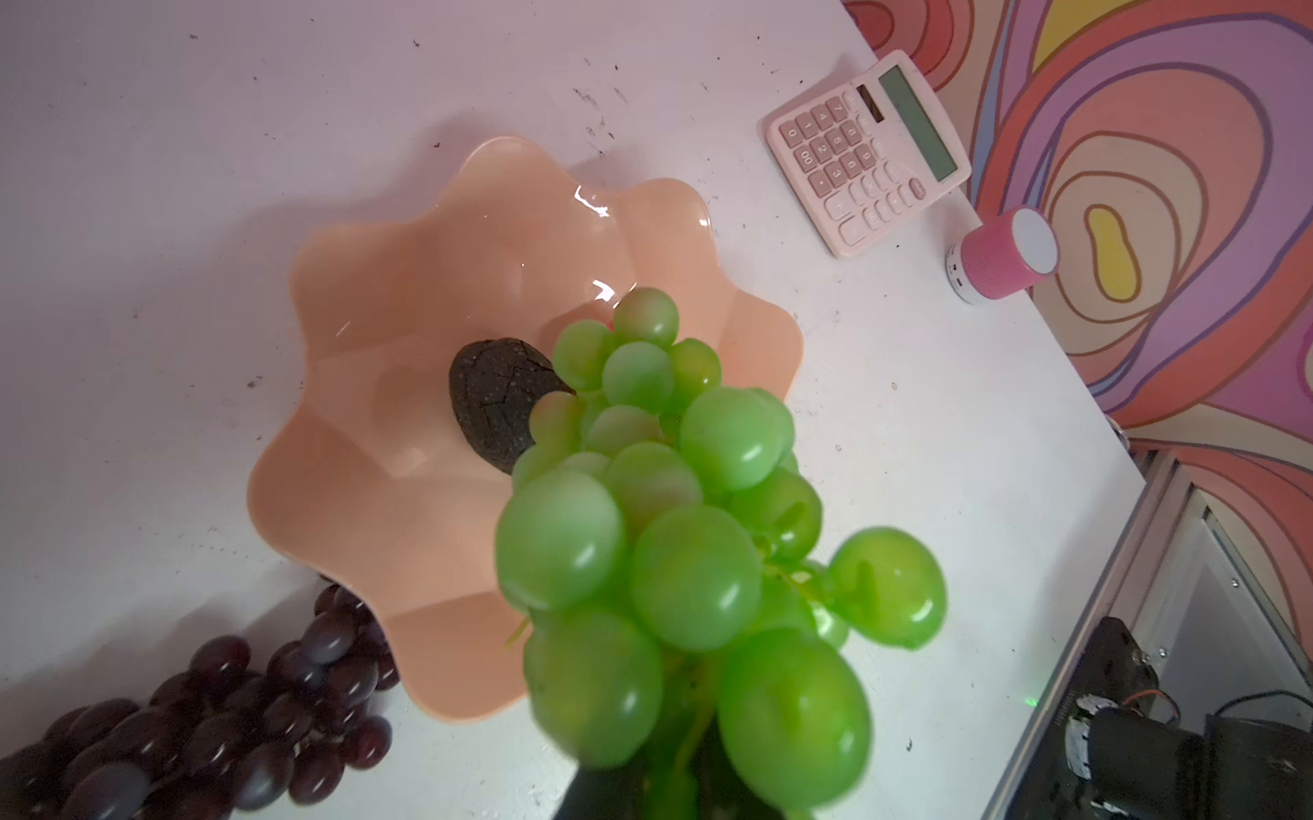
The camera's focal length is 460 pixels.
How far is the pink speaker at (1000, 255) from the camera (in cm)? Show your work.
Physical span ≈ 6.2 cm
Edge pixels: (987, 221), (1015, 293)
Span in the image = √((1015 − 987)² + (293 − 221)²) = 77 px
Depth = focal length × physical span ÷ span in the image = 460 × 6.2 ÷ 77 = 37.0 cm
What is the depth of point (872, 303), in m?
0.380
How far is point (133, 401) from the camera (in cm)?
21.1
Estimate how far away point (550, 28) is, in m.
0.329
